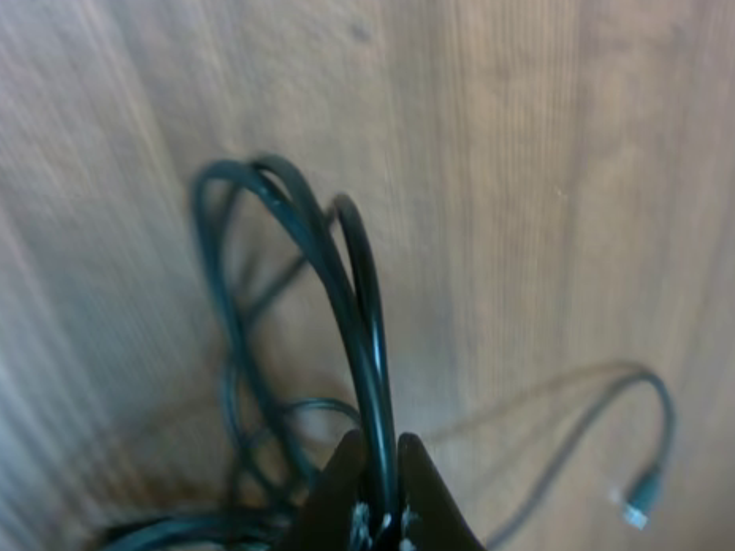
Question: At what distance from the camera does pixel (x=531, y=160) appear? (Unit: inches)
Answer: 7.2in.

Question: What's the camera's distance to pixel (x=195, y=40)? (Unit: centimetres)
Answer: 12.4cm.

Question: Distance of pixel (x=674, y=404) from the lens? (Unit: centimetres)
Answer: 32.0cm.

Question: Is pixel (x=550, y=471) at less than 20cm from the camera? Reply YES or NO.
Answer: NO.

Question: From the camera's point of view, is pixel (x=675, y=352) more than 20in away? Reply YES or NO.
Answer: NO.

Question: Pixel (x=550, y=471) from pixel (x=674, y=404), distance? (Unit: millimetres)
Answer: 101mm.

